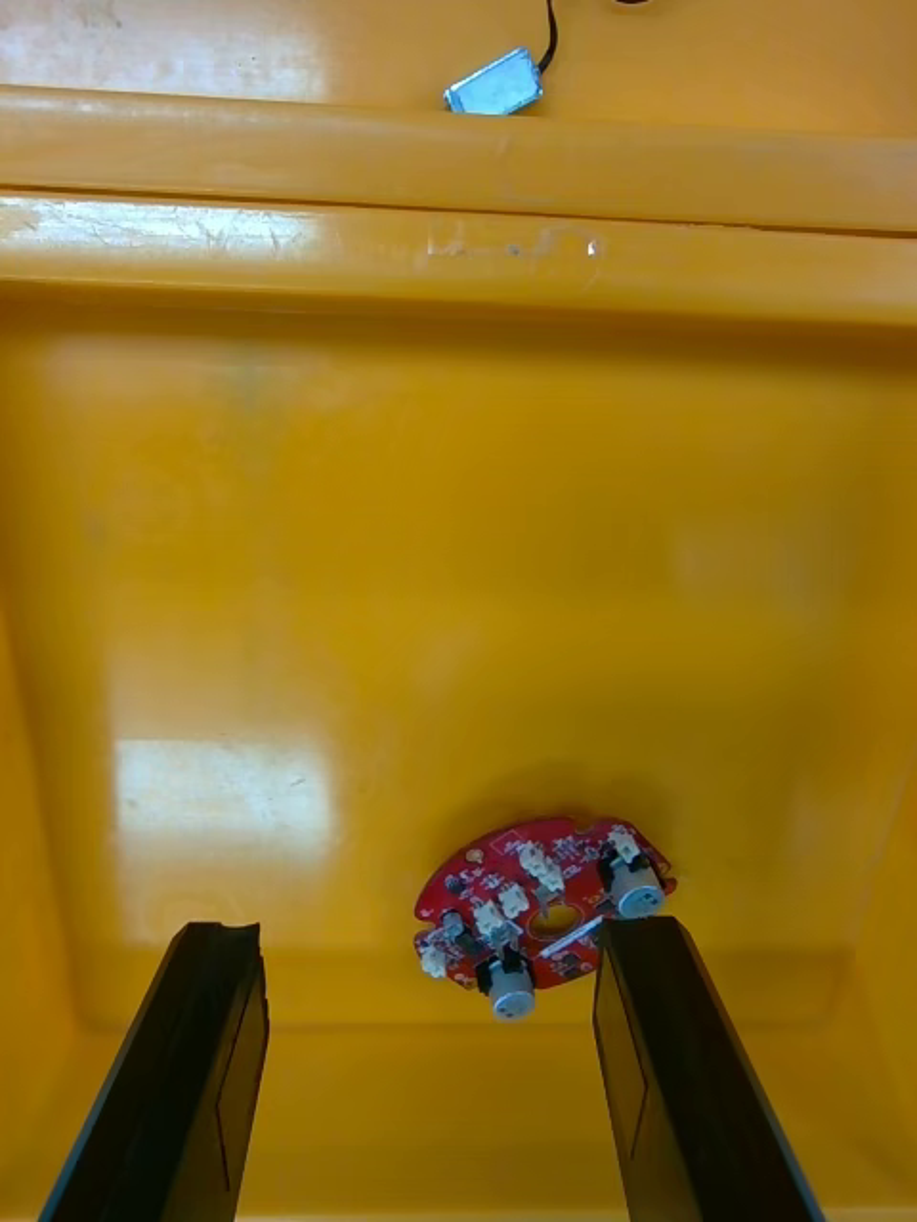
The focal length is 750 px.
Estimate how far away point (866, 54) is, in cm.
18.1
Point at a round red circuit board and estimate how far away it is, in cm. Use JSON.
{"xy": [472, 875], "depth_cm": 25.2}
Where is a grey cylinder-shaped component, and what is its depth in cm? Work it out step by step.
Pixel: (631, 892)
Opposite edges: (612, 892), (663, 892)
Apparent size = 663 - 612 = 51 px
True size: about 1.7 cm
Distance = focal length * true size / apparent size = 750 * 1.7 / 51 = 25.0 cm
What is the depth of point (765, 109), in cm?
18.5
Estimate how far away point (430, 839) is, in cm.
26.2
